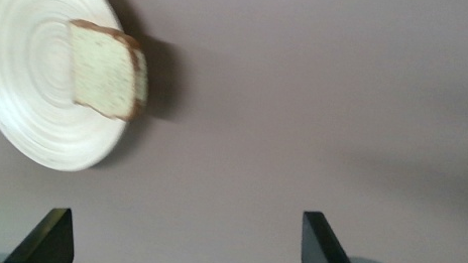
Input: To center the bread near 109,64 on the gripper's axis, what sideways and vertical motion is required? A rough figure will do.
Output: 12 cm to the left and 4 cm up
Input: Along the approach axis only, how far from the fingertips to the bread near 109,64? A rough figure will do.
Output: Approximately 32 cm
